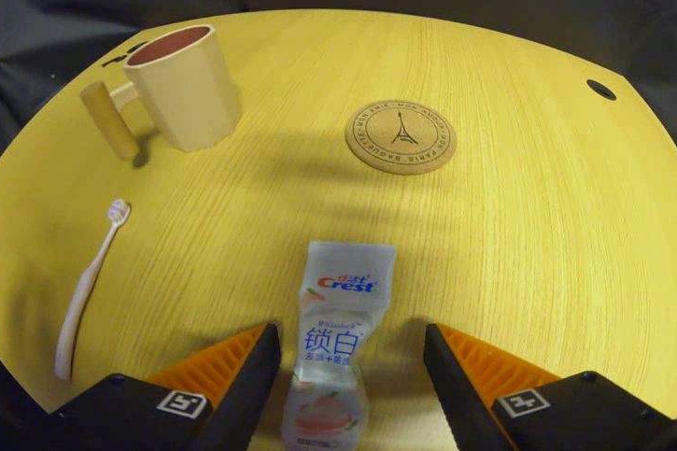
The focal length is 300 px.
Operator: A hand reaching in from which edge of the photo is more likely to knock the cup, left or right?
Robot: Left.
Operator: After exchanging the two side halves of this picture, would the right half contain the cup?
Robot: Yes.
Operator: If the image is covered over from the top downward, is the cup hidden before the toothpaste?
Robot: Yes.
